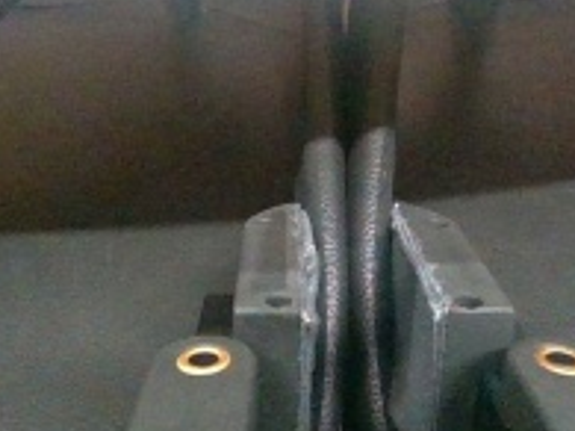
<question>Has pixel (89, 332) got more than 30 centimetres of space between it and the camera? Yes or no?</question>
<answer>no</answer>
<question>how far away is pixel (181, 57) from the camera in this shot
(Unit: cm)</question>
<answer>approx. 18.9 centimetres</answer>
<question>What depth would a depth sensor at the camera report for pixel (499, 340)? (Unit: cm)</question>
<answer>approx. 7.8 centimetres</answer>
